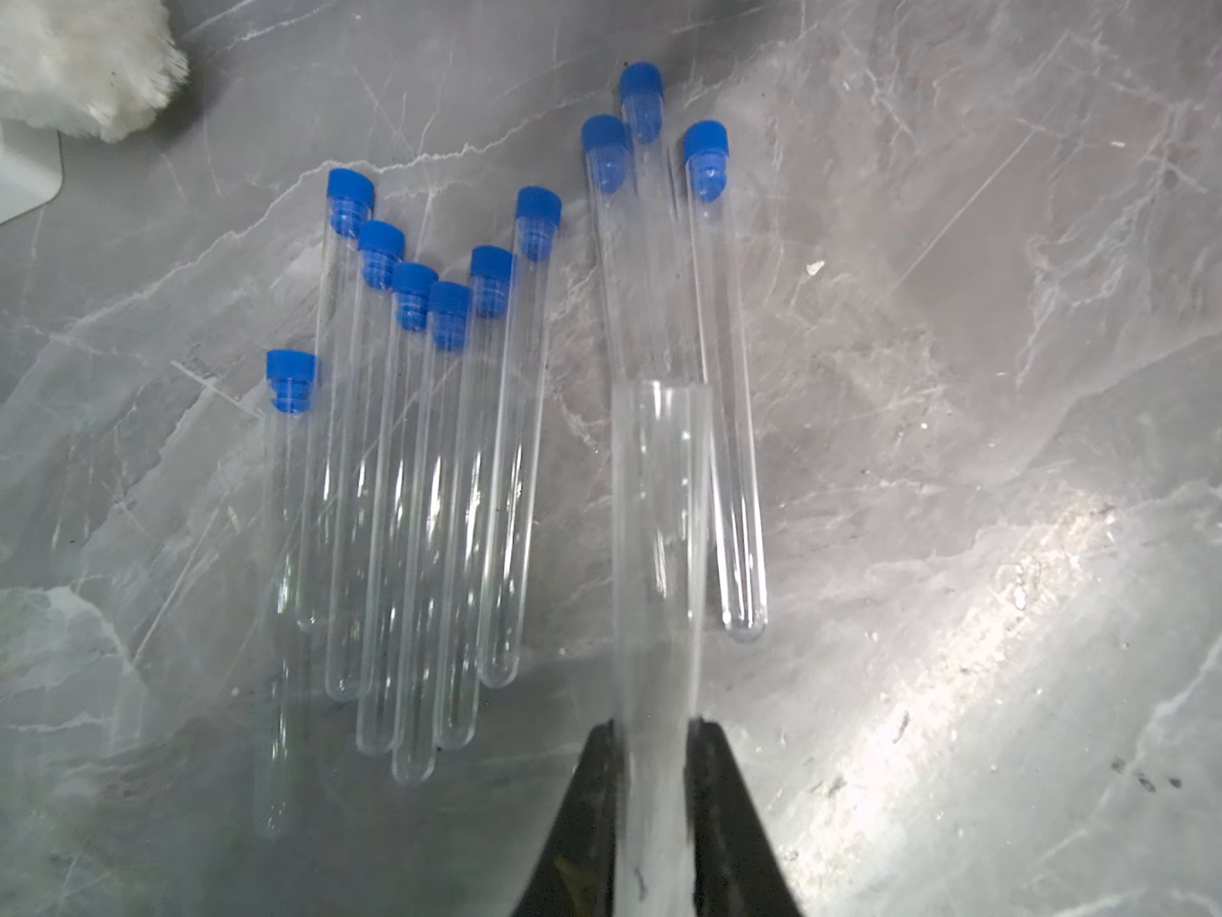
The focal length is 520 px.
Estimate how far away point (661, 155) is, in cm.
18.9
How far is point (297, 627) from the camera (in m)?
0.19
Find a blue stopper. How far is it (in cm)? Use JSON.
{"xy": [708, 151], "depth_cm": 17.8}
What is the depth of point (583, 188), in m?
0.19
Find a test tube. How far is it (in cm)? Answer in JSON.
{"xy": [713, 242], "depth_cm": 18.2}
